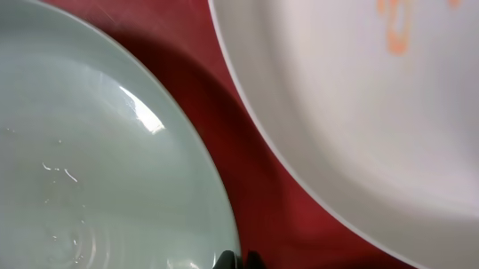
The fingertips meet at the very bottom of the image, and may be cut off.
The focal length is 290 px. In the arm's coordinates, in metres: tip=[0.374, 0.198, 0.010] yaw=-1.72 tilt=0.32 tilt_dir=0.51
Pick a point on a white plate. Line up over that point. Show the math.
White plate: pixel (385, 124)
Where the gripper would land: (248, 242)
Offset right in the image ≈ 0.044 m
Offset up in the image ≈ 0.046 m
Image right, in the arm's axes = (cos(yaw), sin(yaw)) = (cos(-1.72), sin(-1.72)) = (-0.149, -0.989)
Image up, in the arm's axes = (-sin(yaw), cos(yaw)) = (0.989, -0.149)
Move = offset right × image right + offset up × image up = 0.044 × (-0.149, -0.989) + 0.046 × (0.989, -0.149) = (0.039, -0.050) m
Goal = tip + move = (0.374, 0.198) + (0.039, -0.050) = (0.413, 0.148) m
Distance to move = √(0.039² + (-0.050)²) = 0.063 m
Lined up before the move (within 0.02 m)? 0.063 ≥ 0.02, so no
